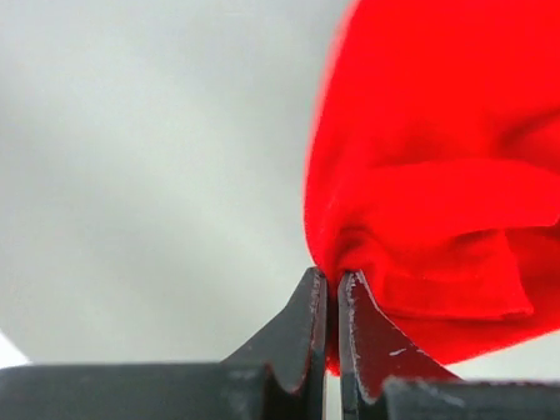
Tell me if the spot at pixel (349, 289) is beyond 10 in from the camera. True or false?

False.

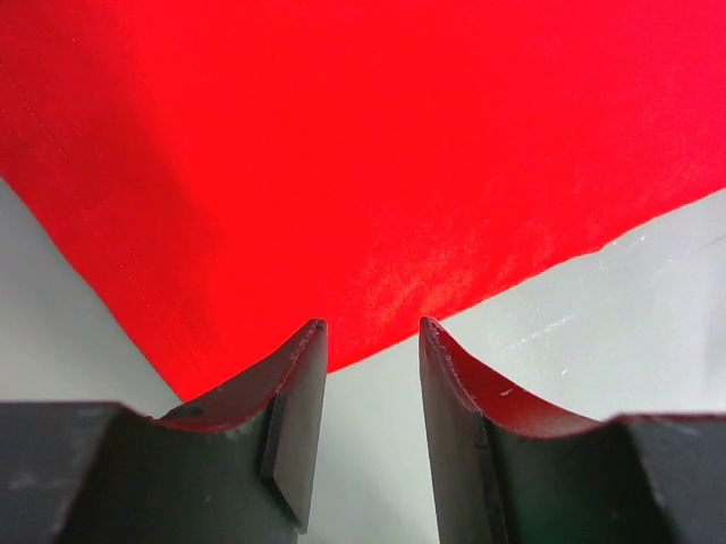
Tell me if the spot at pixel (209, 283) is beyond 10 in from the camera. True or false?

False.

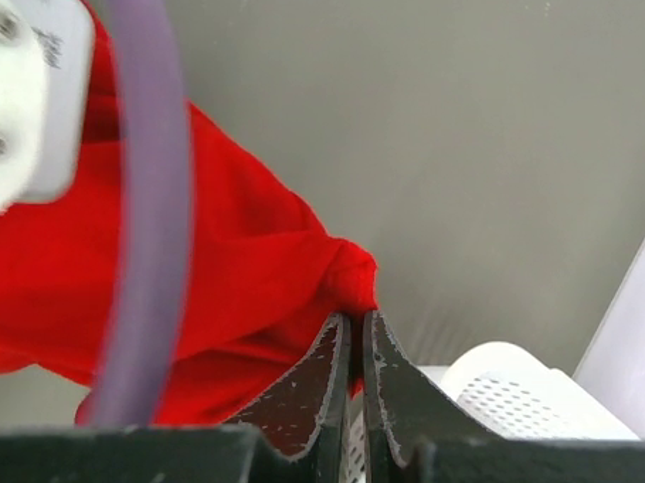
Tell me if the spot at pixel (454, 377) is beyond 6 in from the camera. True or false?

True.

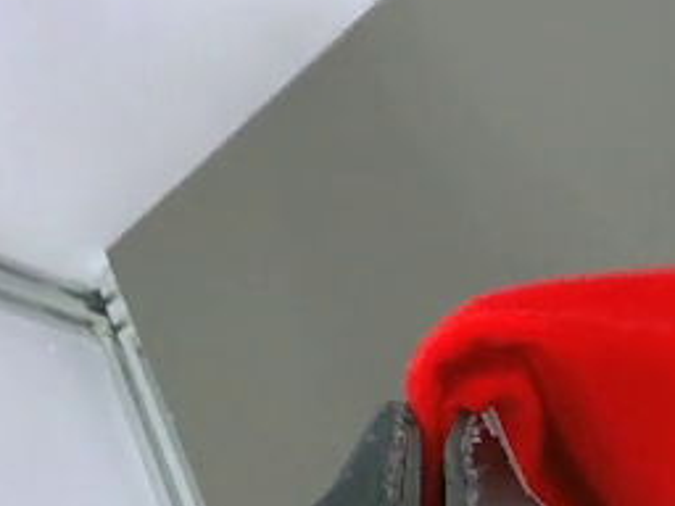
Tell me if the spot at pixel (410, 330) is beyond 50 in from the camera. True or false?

False.

